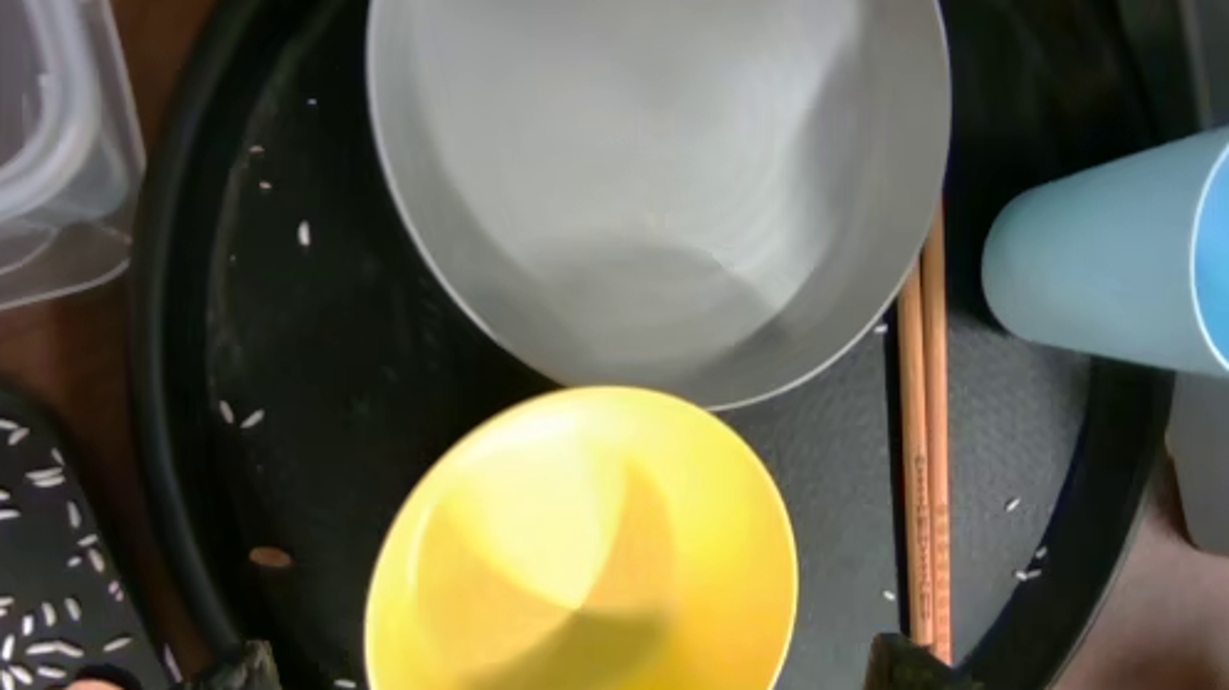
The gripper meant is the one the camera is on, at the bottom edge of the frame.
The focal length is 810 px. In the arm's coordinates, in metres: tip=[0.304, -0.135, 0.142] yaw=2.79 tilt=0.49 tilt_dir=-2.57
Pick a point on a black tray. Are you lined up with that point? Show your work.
Black tray: at (315, 335)
Spot straight below the gripper: (432, 496)
Offset right in the picture ≈ -0.029 m
Offset up in the picture ≈ 0.042 m
Picture right, in the arm's axes = (cos(yaw), sin(yaw)) = (cos(2.79), sin(2.79)) = (-0.939, 0.344)
Picture up, in the arm's axes = (-sin(yaw), cos(yaw)) = (-0.344, -0.939)
Move = offset right × picture right + offset up × picture up = -0.029 × (-0.939, 0.344) + 0.042 × (-0.344, -0.939) = (0.013, -0.049) m
New position = tip + move = (0.304, -0.135) + (0.013, -0.049) = (0.317, -0.184) m
Distance to move = √(0.013² + (-0.049)²) = 0.051 m
Lined up (within 0.02 m)? 0.051 ≥ 0.02, so no
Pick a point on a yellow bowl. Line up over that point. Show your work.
Yellow bowl: at (584, 592)
Spot straight below the gripper: (432, 496)
Offset right in the picture ≈ 0.052 m
Offset up in the picture ≈ -0.040 m
Picture right, in the arm's axes = (cos(yaw), sin(yaw)) = (cos(2.79), sin(2.79)) = (-0.939, 0.344)
Picture up, in the arm's axes = (-sin(yaw), cos(yaw)) = (-0.344, -0.939)
Move = offset right × picture right + offset up × picture up = 0.052 × (-0.939, 0.344) + (-0.040) × (-0.344, -0.939) = (-0.035, 0.055) m
New position = tip + move = (0.304, -0.135) + (-0.035, 0.055) = (0.269, -0.080) m
Distance to move = √((-0.035)² + 0.055²) = 0.065 m
Lined up before the move (within 0.02 m)? 0.065 ≥ 0.02, so no
